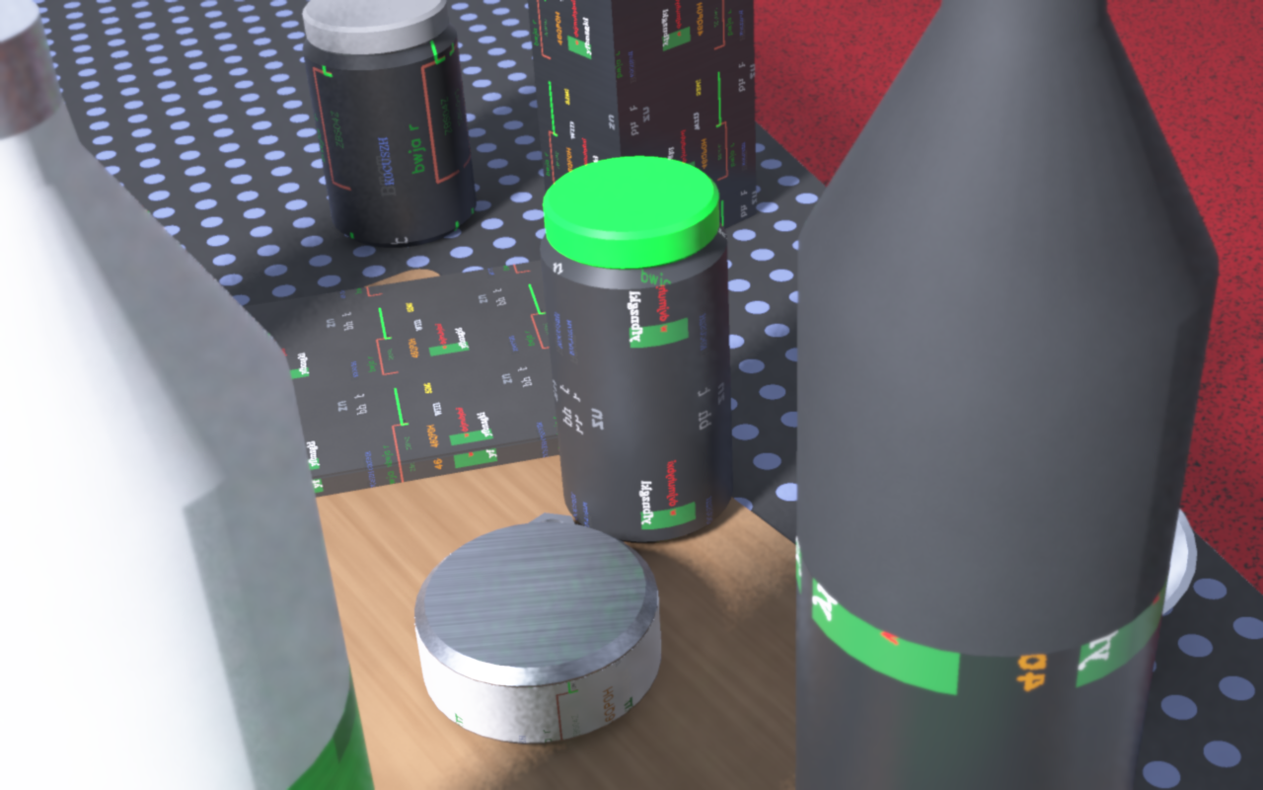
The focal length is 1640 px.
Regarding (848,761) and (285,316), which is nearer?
(848,761)

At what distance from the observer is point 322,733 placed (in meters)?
0.344

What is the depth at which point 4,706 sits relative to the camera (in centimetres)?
30.1

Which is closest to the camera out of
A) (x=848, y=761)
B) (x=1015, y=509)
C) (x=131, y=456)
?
(x=131, y=456)

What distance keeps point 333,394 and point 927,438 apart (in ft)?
1.434

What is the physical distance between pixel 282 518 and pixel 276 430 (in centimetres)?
1.8

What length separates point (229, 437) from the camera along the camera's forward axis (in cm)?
29.8

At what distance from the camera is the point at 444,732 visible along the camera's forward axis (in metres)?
0.563

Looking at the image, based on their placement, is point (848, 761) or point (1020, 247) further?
point (848, 761)

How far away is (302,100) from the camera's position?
1.030 metres

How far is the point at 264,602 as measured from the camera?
1.033 feet

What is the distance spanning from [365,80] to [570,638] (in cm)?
36.4

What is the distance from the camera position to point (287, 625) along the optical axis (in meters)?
0.324

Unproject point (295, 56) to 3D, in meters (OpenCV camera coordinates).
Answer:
(-0.224, -0.225, 1.091)

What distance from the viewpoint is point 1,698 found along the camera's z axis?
0.983 feet

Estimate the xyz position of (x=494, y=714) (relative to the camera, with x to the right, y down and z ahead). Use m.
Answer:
(-0.046, 0.106, 0.546)

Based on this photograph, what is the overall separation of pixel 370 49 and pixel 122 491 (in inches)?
21.48
